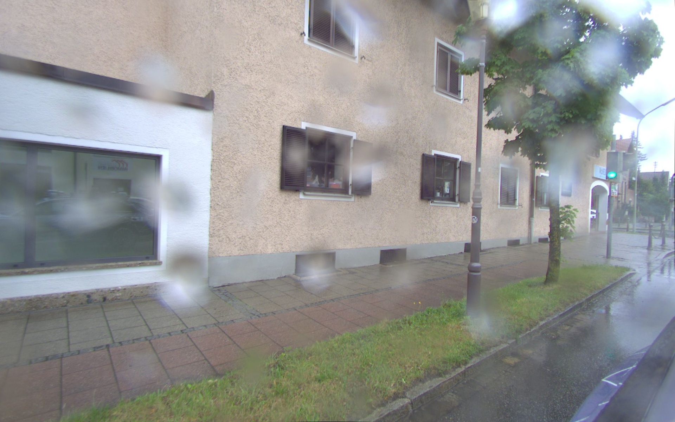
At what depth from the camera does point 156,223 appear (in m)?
5.26

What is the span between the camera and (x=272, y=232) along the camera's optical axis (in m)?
6.39

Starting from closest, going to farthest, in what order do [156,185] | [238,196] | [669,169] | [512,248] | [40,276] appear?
[40,276]
[156,185]
[238,196]
[512,248]
[669,169]

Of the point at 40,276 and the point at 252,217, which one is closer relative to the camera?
the point at 40,276

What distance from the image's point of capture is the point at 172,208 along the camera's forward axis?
210 inches

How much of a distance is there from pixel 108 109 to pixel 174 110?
2.83 feet

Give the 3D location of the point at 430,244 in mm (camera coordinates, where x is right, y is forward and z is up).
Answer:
(2597, 9267, -969)

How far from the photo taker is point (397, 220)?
27.9ft

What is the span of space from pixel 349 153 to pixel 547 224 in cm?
1058

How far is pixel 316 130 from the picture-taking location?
694 centimetres

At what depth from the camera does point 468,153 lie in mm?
10327

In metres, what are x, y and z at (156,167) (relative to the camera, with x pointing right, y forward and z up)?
(-2.66, 5.28, 0.58)

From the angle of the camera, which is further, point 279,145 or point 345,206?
point 345,206

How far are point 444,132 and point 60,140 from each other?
27.4ft

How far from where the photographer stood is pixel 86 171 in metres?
7.03

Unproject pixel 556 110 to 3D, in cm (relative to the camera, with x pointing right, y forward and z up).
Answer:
(341, 532, 142)

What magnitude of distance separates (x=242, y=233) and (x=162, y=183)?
4.85 feet

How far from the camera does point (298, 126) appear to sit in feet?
21.4

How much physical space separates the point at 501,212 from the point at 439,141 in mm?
3961

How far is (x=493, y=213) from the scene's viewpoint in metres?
11.3

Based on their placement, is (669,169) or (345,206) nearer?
(345,206)

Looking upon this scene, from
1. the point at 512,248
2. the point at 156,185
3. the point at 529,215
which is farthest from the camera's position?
the point at 529,215

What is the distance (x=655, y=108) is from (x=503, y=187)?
1701cm
